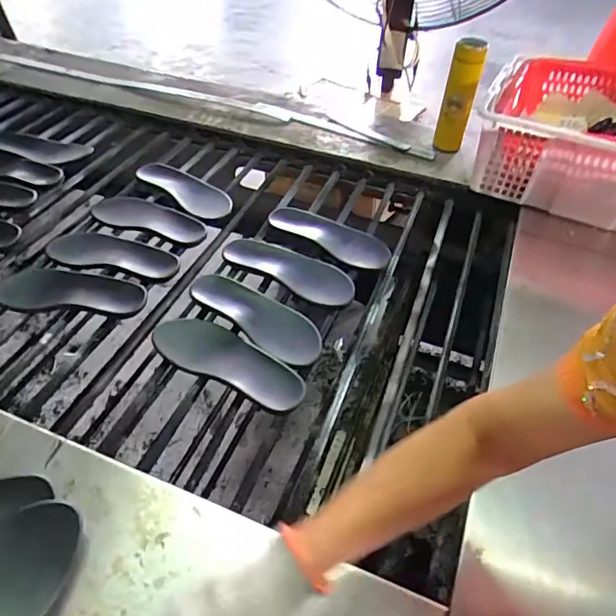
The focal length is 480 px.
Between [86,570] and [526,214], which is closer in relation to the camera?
[86,570]

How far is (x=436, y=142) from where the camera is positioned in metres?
1.037

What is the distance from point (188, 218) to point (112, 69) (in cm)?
69.4

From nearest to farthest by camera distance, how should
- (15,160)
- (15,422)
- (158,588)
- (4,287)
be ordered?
(158,588), (15,422), (4,287), (15,160)

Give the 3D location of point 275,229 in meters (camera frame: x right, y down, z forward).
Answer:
(-0.062, -0.149, 0.901)

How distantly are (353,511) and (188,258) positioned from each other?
0.593m

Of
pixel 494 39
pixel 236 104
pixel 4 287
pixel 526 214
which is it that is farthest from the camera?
pixel 494 39

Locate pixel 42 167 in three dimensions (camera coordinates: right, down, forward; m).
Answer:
(-0.574, -0.305, 1.030)

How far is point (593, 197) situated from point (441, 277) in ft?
1.319

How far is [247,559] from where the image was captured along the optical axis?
1.641ft

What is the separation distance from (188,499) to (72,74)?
1.286m

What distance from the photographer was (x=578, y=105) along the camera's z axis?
1.027 metres

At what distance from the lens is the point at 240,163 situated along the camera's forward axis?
46.53 inches

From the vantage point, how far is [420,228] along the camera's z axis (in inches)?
45.92

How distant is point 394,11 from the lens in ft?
3.922

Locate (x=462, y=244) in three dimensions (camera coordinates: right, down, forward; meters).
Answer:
(0.365, -0.151, 1.122)

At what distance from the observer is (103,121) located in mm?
1230

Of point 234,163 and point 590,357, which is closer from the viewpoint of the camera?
point 590,357

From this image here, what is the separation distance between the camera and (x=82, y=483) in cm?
55.7

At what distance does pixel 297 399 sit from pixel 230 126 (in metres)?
0.780

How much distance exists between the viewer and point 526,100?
1037mm

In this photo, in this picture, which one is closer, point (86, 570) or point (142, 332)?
point (86, 570)

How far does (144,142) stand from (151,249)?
44.6 cm
